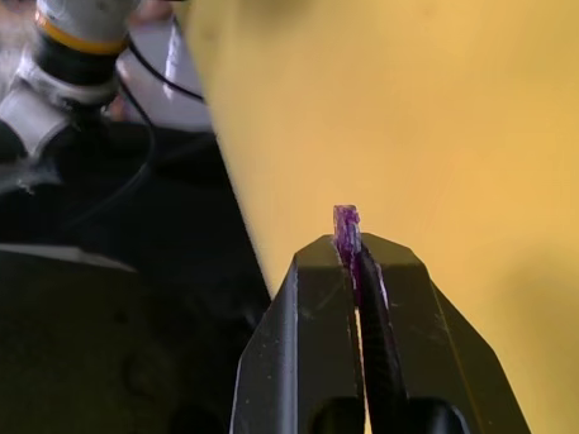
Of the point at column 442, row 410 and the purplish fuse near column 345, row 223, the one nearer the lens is the point at column 442, row 410.
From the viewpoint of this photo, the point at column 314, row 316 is 68 mm away.
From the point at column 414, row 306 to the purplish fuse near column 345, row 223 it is 31 mm.
